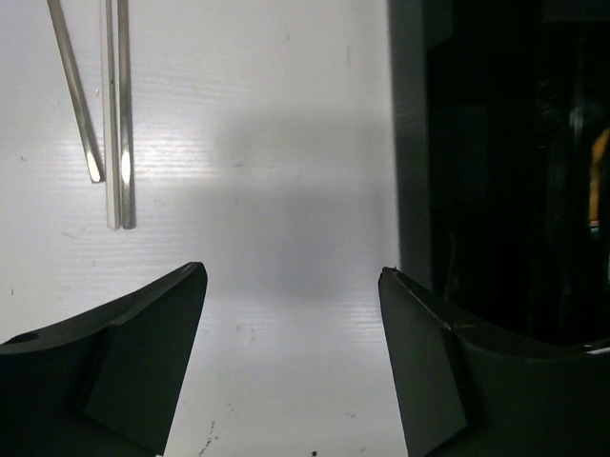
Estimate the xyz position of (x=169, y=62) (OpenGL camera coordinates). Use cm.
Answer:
(-9.1, 11.3, -24.8)

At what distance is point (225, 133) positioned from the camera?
26.4 centimetres

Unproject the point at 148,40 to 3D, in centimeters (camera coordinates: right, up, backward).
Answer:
(-10.3, 12.6, -24.3)

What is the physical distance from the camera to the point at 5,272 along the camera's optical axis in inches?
9.96

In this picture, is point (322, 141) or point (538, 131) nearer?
point (322, 141)

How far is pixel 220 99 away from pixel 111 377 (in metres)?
0.218

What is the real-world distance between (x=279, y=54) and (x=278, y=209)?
11.0 cm

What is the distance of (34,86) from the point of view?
23.6 cm

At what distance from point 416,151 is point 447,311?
17.9 cm

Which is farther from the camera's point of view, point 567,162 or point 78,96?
point 567,162

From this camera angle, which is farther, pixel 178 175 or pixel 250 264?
pixel 250 264

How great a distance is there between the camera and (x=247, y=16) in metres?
0.252

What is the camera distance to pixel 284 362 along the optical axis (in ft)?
1.004

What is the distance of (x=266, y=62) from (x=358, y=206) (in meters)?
0.124

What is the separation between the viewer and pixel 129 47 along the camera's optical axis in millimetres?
242

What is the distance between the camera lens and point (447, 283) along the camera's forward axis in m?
0.317

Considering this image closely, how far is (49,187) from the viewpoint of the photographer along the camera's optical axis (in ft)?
0.814

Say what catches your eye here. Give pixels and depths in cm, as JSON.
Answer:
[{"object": "tray wall", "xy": [410, 144], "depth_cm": 26.2}]
